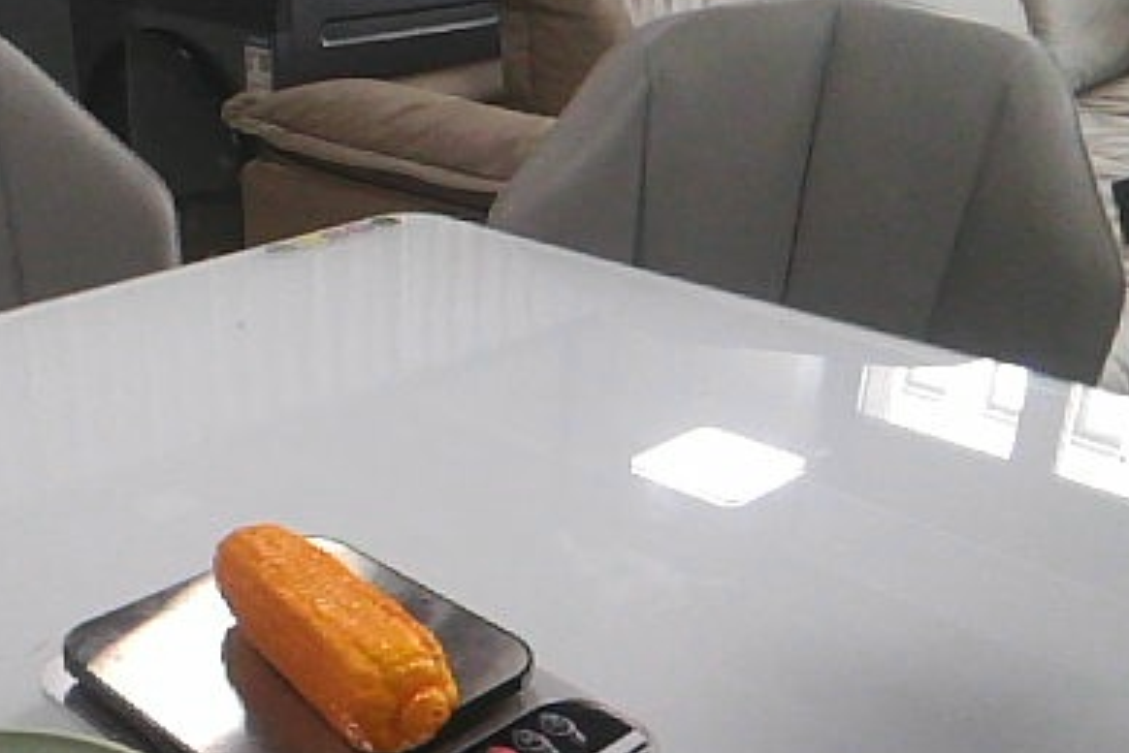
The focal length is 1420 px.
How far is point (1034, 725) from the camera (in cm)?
56.1
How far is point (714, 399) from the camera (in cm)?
85.1
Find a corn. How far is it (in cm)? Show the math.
Position in the image: (341, 641)
Edges: (287, 679), (377, 589)
Apparent size = sqrt((377 - 287)^2 + (679 - 589)^2) = 127 px
True size: about 4.5 cm
Depth = focal length * true size / apparent size = 1420 * 4.5 / 127 = 50.3 cm
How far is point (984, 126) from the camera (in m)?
1.130
